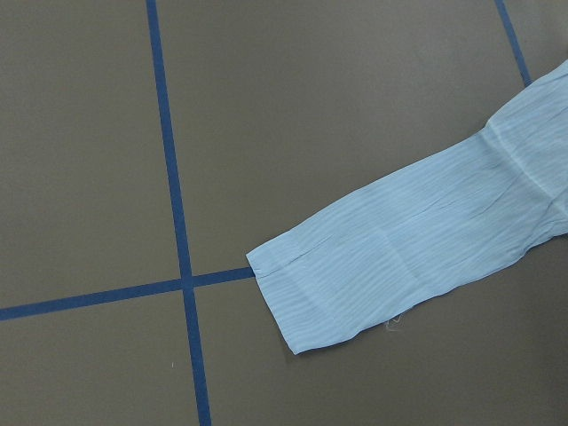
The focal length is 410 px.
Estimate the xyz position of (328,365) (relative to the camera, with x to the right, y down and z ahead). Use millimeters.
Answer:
(40, 134, 370)

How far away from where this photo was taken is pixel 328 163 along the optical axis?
1.358ft

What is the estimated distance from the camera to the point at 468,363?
0.384m

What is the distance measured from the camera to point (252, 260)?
1.251 feet

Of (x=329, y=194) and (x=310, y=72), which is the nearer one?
(x=329, y=194)

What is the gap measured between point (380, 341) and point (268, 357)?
0.104 m

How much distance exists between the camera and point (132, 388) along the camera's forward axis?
347 millimetres

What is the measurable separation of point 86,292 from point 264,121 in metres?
0.230

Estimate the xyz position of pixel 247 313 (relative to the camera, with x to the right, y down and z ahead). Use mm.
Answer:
(-34, 89, 372)

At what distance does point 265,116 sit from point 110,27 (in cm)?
18.4

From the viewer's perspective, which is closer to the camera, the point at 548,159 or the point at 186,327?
the point at 186,327

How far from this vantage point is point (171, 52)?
16.63 inches

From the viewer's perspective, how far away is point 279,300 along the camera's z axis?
377mm

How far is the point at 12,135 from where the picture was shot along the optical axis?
15.15 inches

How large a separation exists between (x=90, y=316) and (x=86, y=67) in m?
0.241

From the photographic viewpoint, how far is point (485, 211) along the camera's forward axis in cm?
42.0

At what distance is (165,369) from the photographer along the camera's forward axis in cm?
35.3

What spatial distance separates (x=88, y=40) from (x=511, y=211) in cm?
46.5

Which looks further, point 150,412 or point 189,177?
point 189,177

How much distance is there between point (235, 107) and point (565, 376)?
41.3 centimetres

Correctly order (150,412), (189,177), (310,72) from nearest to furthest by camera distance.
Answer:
(150,412) < (189,177) < (310,72)

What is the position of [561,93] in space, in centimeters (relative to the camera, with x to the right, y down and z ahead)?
(31.4, -13.8, 46.6)

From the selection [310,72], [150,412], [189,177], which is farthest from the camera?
[310,72]
